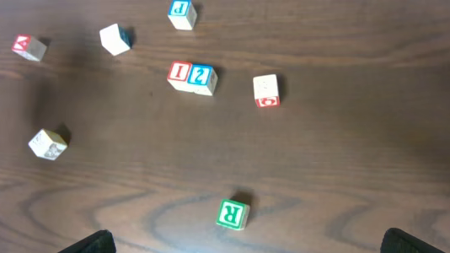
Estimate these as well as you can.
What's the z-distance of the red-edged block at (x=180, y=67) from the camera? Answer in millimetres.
Estimated at 376 millimetres.
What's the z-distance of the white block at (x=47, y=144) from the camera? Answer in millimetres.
Estimated at 390 millimetres.
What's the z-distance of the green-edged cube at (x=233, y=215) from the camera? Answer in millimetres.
Estimated at 313 millimetres.
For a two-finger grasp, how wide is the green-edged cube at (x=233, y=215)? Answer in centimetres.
Roughly 3.2 centimetres.
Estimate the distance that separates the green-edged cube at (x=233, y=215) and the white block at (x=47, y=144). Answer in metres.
approx 0.293 metres
